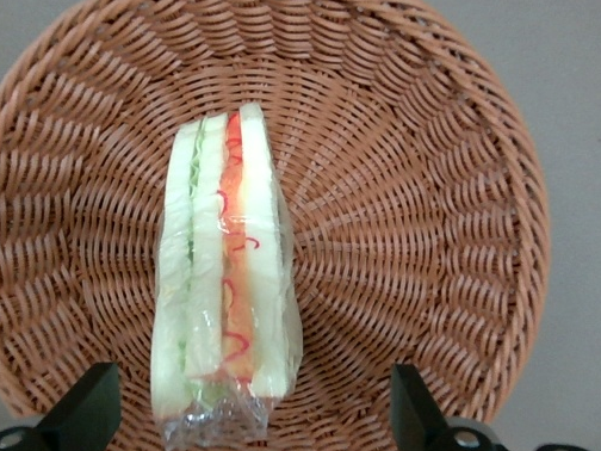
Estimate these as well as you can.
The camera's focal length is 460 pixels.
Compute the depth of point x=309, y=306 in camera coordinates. about 26.9 centimetres
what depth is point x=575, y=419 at about 30.0 centimetres
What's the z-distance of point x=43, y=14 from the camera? about 26.3 centimetres
